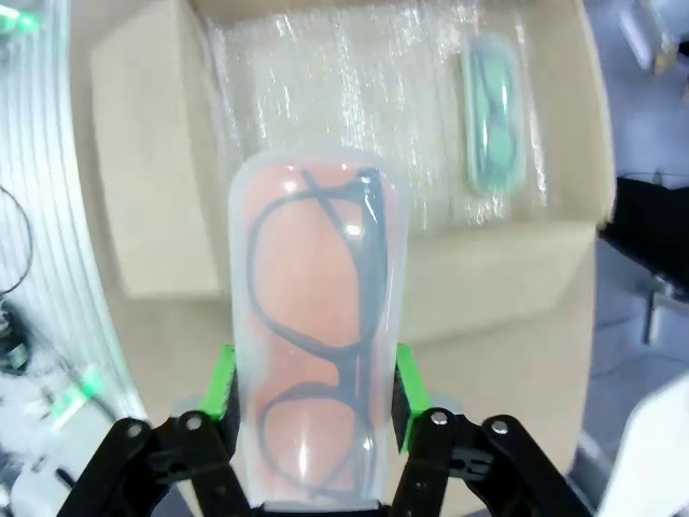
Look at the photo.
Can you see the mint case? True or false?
True.
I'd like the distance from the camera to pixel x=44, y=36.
Depth: 41.9 cm.
